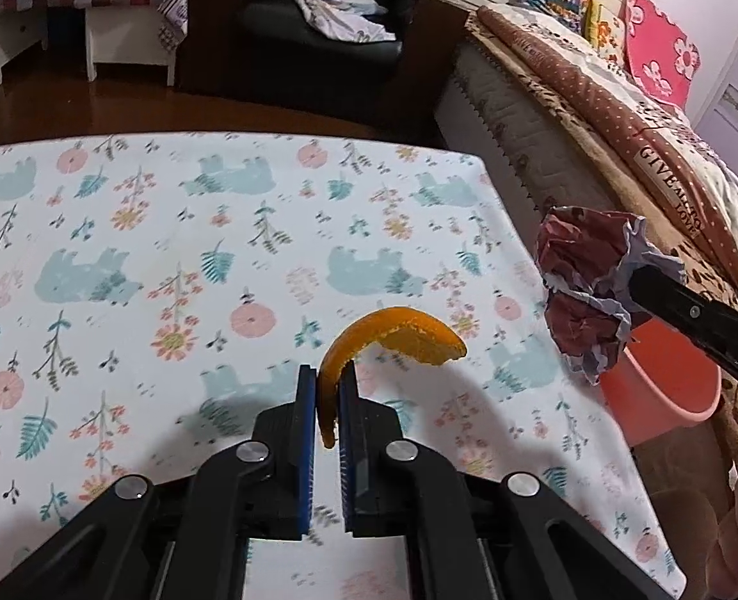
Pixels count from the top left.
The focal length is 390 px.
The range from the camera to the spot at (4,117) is 83 cm.
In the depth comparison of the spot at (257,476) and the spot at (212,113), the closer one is the spot at (257,476).
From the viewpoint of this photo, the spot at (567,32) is 116 cm away.
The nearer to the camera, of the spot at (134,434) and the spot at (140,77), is the spot at (134,434).
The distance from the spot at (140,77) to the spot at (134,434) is 154 cm.
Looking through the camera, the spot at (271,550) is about 14 cm away.
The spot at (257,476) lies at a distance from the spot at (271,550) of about 10 cm.
